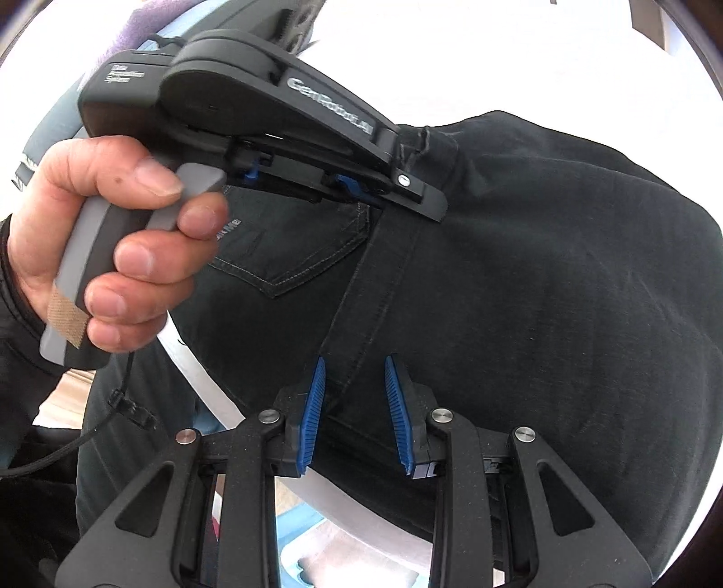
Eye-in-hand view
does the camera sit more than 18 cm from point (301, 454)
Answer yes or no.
No.
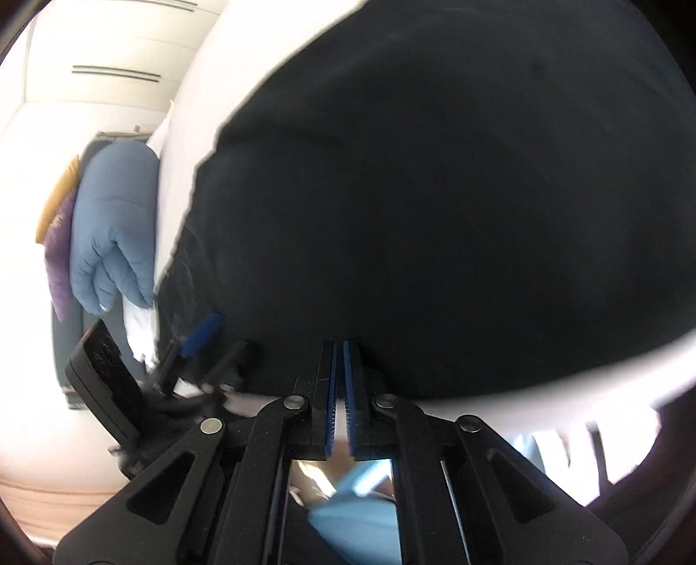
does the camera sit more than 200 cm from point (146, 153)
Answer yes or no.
No.
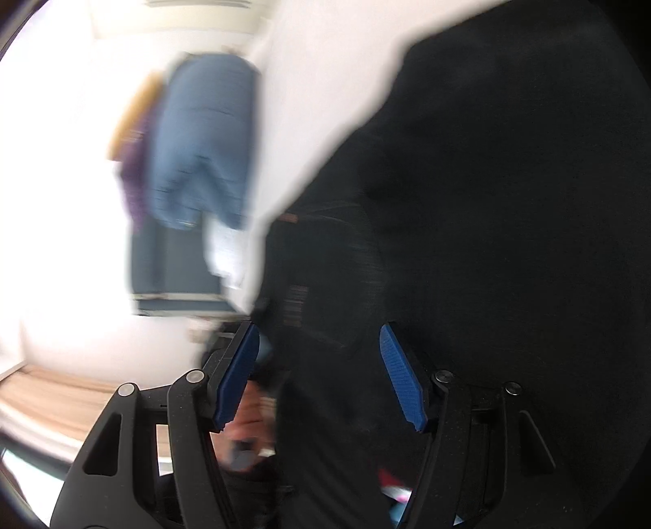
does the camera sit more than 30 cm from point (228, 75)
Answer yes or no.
Yes.
